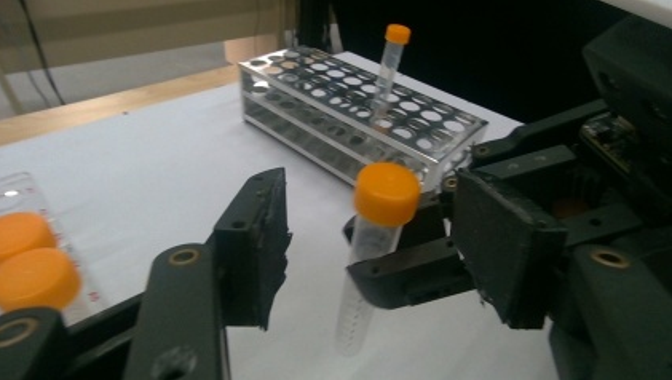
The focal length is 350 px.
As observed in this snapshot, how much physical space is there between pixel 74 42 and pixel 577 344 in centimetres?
163.5

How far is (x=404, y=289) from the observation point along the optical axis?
0.405 feet

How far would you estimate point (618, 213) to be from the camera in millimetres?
107

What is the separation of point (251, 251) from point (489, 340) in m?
0.219

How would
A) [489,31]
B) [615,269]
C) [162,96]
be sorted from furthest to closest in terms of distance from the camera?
[489,31] → [162,96] → [615,269]

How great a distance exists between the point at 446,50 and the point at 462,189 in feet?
3.841

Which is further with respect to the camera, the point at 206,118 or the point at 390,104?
the point at 206,118

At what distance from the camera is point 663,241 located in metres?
0.099

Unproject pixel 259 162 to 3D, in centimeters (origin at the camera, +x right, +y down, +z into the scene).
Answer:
(-7.9, -2.9, 35.9)

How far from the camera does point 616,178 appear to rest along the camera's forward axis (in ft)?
0.394

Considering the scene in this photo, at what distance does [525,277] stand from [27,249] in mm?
148

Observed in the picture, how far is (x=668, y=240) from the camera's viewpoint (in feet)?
0.324

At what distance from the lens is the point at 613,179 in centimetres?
12.2

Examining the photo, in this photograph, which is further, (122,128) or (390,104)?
(122,128)

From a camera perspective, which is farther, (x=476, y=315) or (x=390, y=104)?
(x=390, y=104)

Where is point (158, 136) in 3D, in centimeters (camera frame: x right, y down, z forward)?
(-19.3, -5.8, 37.5)

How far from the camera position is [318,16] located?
4.712 ft

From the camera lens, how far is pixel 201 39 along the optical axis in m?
1.524

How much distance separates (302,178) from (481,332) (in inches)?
8.06

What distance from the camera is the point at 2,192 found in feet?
0.645

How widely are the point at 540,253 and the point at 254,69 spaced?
344 millimetres

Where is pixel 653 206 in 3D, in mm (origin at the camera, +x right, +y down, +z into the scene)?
(98, 5, 107)

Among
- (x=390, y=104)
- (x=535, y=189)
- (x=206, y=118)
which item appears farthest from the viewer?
(x=206, y=118)
